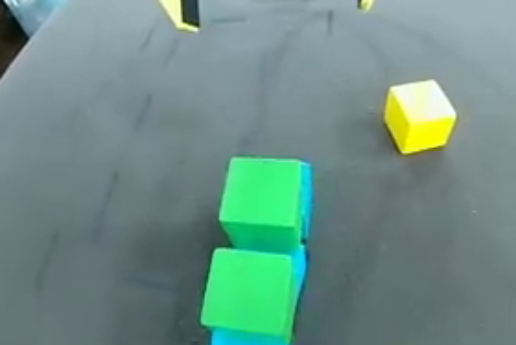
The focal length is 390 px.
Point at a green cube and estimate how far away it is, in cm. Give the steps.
Pixel: (253, 290)
Endpoints: (207, 284), (295, 299)
Span in pixels = √((295 − 207)² + (299 − 284)²) = 89 px
True span ≈ 3.2 cm
Depth = focal length × true span ÷ span in pixels = 390 × 3.2 ÷ 89 = 14.0 cm
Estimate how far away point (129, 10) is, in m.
0.344
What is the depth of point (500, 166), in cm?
20.8
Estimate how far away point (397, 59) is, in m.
0.258
